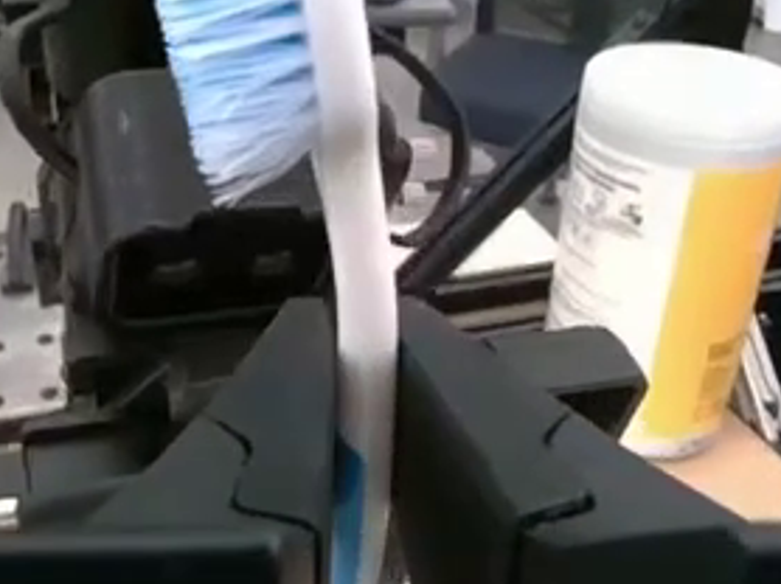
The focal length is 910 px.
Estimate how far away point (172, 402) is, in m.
0.189
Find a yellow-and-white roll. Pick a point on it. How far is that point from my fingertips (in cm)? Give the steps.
Where the fingertips would meet: pixel (347, 331), depth ~ 11.0 cm
Yellow-and-white roll: pixel (689, 124), depth ~ 42.9 cm
Ahead = object depth - fingertip depth = 42.9 - 11.0 = 31.9 cm
Right of the fingertips ~ 19.2 cm
Down from the fingertips ~ -4.1 cm
Straight-line distance = sqrt(ahead**2 + right**2 + down**2) = sqrt(31.9**2 + 19.2**2 + (-4.1)**2) = 37.5 cm
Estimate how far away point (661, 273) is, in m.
0.460
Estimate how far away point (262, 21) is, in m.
0.084
